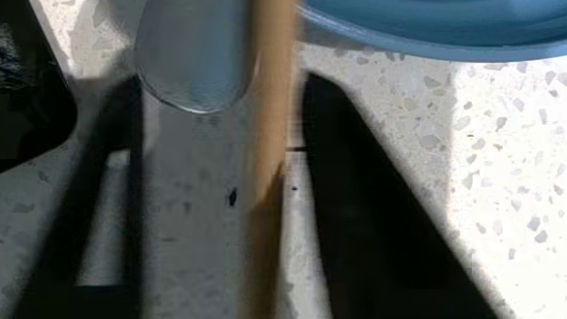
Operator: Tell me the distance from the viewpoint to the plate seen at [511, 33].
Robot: approximately 0.14 m
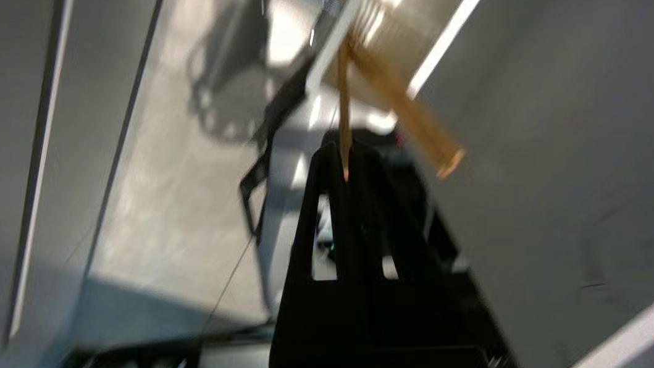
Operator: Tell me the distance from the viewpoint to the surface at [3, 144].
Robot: approximately 0.37 m
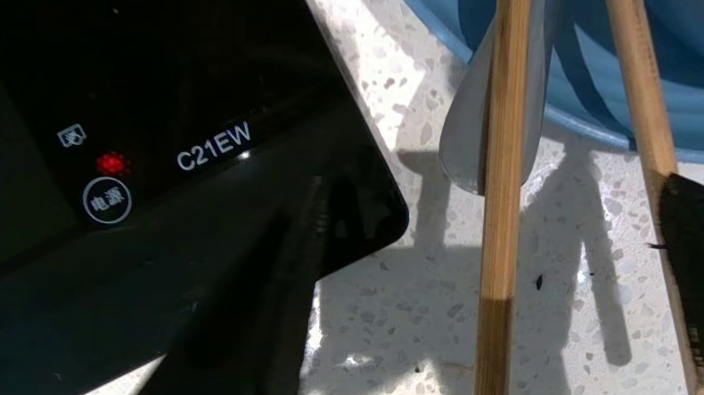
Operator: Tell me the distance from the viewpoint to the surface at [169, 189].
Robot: approximately 0.16 m
